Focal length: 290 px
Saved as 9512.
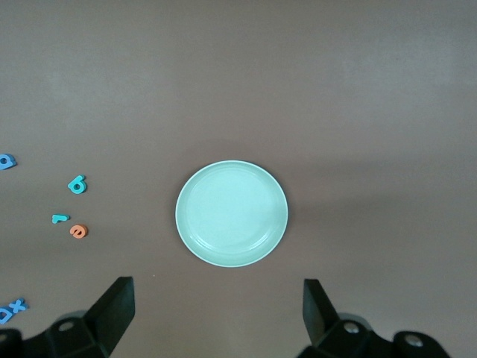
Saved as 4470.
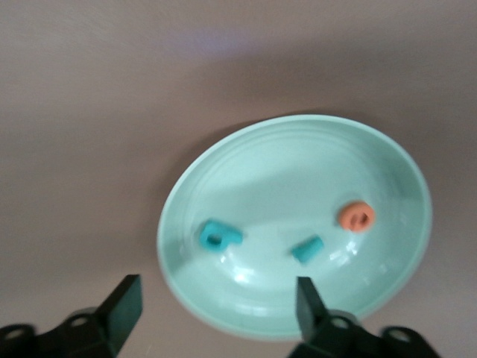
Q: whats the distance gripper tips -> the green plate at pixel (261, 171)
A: Approximately 8.3 centimetres.
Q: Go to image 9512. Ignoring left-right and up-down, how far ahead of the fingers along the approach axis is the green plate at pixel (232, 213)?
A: Approximately 36.4 centimetres.
